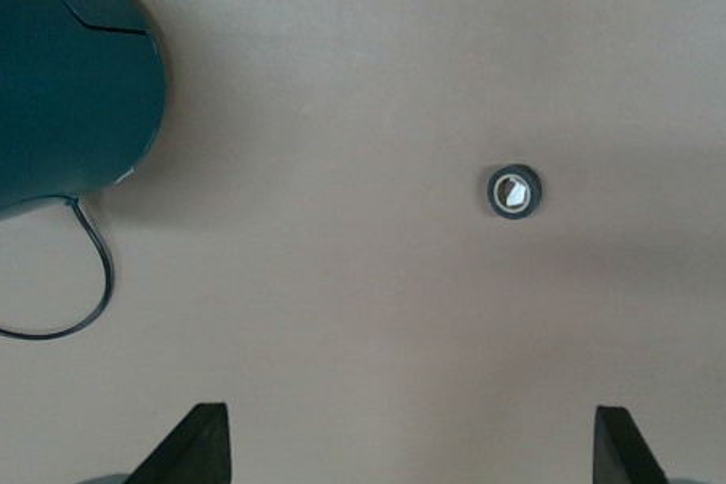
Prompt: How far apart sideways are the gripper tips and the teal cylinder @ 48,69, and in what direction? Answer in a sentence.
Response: The left/right displacement of the teal cylinder @ 48,69 relative to the tool tip is 27.3 cm left.

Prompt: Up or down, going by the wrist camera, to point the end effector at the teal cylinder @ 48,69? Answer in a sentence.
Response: In the camera picture, the vertical way to aim at the teal cylinder @ 48,69 is up.

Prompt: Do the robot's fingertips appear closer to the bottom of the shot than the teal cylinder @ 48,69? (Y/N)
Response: Y.

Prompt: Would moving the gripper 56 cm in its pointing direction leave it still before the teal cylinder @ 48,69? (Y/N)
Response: N

